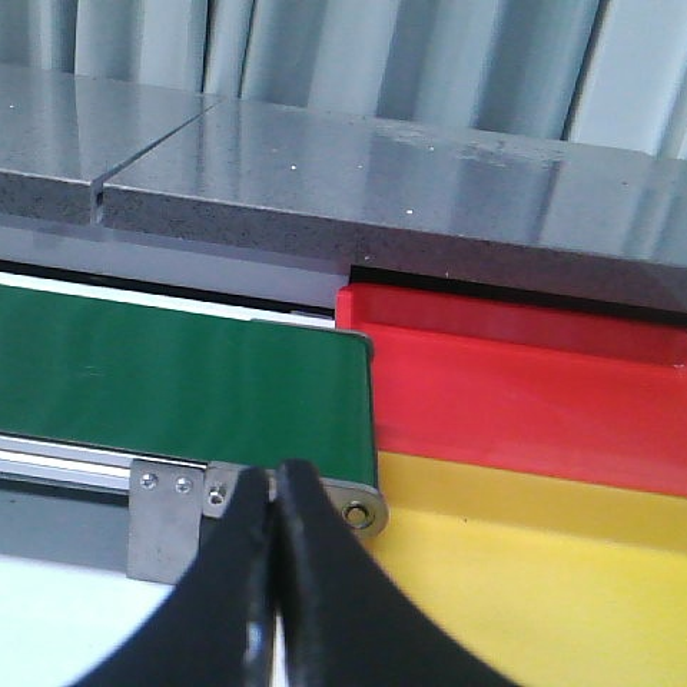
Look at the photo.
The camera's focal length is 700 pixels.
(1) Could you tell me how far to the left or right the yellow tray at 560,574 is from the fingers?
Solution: 0.146 meters right.
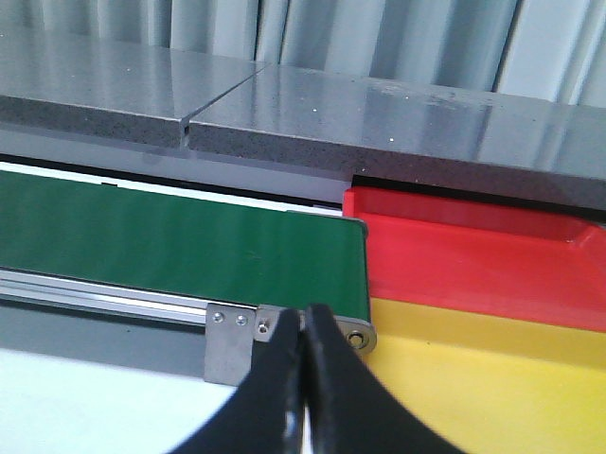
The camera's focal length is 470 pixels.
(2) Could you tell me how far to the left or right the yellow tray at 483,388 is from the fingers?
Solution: 0.135 meters right.
